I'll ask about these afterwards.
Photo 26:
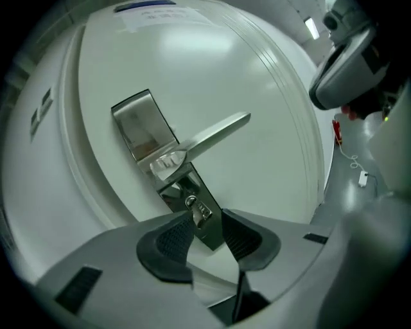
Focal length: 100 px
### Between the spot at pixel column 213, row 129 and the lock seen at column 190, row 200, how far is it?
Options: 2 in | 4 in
4 in

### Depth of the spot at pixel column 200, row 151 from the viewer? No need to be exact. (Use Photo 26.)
4 in

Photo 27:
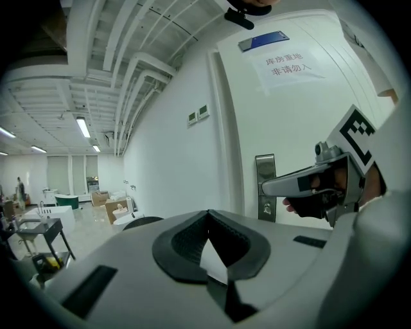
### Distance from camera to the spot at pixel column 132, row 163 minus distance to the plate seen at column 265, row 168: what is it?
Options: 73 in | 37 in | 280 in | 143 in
73 in

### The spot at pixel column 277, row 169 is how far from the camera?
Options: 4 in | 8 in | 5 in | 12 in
12 in

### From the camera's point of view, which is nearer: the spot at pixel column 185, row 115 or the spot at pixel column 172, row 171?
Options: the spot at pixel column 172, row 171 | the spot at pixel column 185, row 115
the spot at pixel column 185, row 115

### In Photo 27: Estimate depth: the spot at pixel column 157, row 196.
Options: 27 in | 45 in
45 in

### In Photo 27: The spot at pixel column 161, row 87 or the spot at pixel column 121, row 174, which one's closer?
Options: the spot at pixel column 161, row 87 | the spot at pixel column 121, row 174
the spot at pixel column 161, row 87

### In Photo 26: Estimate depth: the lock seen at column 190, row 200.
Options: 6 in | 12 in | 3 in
6 in

